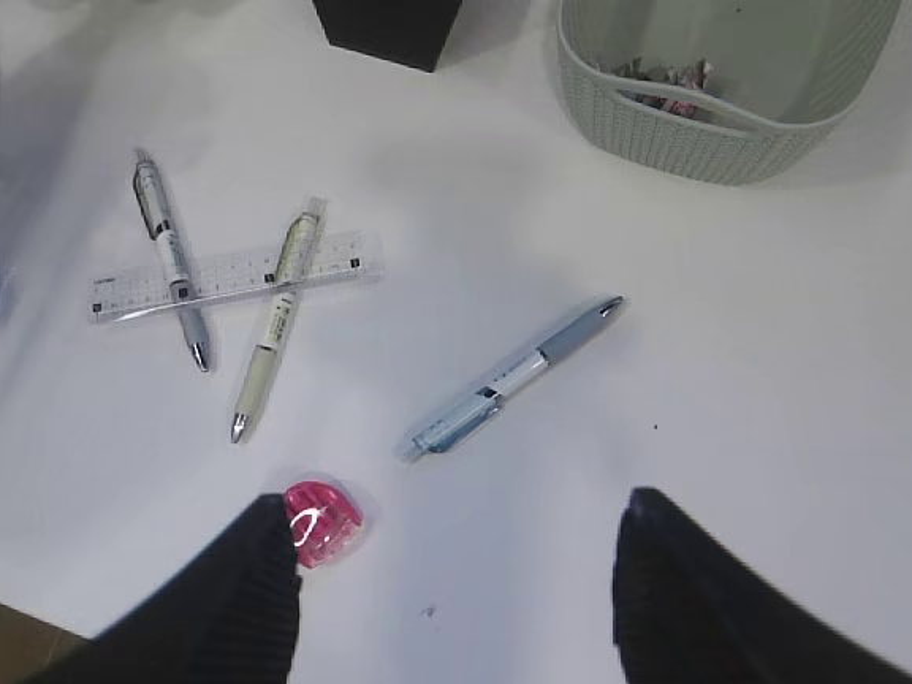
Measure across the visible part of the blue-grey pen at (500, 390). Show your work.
True span ≈ 14.6 cm
Opposite edges: (409, 460), (622, 297)
Span in pixels = √((622 − 409)² + (460 − 297)²) = 268 px
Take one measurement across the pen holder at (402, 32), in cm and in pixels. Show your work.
True span ≈ 7.5 cm
Opposite edges: (326, 35), (447, 35)
Span in pixels = 447 − 326 = 121 px
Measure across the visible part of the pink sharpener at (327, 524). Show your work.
True span ≈ 4.0 cm
Opposite edges: (316, 481), (335, 556)
Span in pixels = √((335 − 316)² + (556 − 481)²) = 77 px
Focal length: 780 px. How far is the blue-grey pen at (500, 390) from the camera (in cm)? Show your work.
Distance = focal length × true span ÷ span in pixels = 780 × 14.6 ÷ 268 = 42.5 cm
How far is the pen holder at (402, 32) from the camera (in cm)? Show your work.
Distance = focal length × true span ÷ span in pixels = 780 × 7.5 ÷ 121 = 48.3 cm
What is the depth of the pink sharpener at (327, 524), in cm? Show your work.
Distance = focal length × true span ÷ span in pixels = 780 × 4.0 ÷ 77 = 40.5 cm
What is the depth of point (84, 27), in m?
0.512
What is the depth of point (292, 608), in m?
0.116
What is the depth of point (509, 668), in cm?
39.0
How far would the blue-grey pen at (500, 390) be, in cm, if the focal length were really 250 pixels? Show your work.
Distance = focal length × true span ÷ span in pixels = 250 × 14.6 ÷ 268 = 13.6 cm
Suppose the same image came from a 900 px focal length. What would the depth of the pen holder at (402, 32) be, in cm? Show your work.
Distance = focal length × true span ÷ span in pixels = 900 × 7.5 ÷ 121 = 55.8 cm
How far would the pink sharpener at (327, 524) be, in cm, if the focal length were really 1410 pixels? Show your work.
Distance = focal length × true span ÷ span in pixels = 1410 × 4.0 ÷ 77 = 73.2 cm
